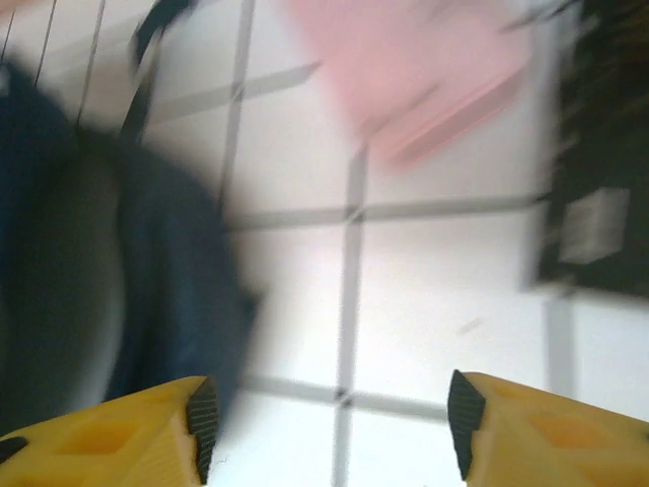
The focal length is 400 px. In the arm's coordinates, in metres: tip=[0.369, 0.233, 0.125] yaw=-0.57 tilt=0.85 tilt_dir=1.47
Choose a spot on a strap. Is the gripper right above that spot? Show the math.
Strap: pixel (147, 38)
Going straight down, the gripper lands at: (441, 376)
Error right in the picture ~ -0.226 m
Error up in the picture ~ 0.285 m
Picture right, in the arm's axes = (cos(yaw), sin(yaw)) = (cos(-0.57), sin(-0.57)) = (0.842, -0.540)
Picture up, in the arm's axes = (-sin(yaw), cos(yaw)) = (0.540, 0.842)
Move = error right * picture right + error up * picture up = -0.226 * (0.842, -0.540) + 0.285 * (0.540, 0.842) = (-0.036, 0.362) m
Goal = tip + move = (0.369, 0.233) + (-0.036, 0.362) = (0.333, 0.595) m
Length of the move = sqrt((-0.036)**2 + 0.362**2) = 0.364 m
Lined up (within 0.02 m)? 0.364 >= 0.02, so no
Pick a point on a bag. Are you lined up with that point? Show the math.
Bag: pixel (418, 70)
Going straight down, the gripper lands at: (441, 376)
Error right in the picture ~ 0.004 m
Error up in the picture ~ 0.165 m
Picture right, in the arm's axes = (cos(yaw), sin(yaw)) = (cos(-0.57), sin(-0.57)) = (0.842, -0.540)
Picture up, in the arm's axes = (-sin(yaw), cos(yaw)) = (0.540, 0.842)
Move = error right * picture right + error up * picture up = 0.004 * (0.842, -0.540) + 0.165 * (0.540, 0.842) = (0.092, 0.137) m
Goal = tip + move = (0.369, 0.233) + (0.092, 0.137) = (0.461, 0.370) m
Length of the move = sqrt(0.092**2 + 0.137**2) = 0.165 m
Lined up (within 0.02 m)? 0.165 >= 0.02, so no
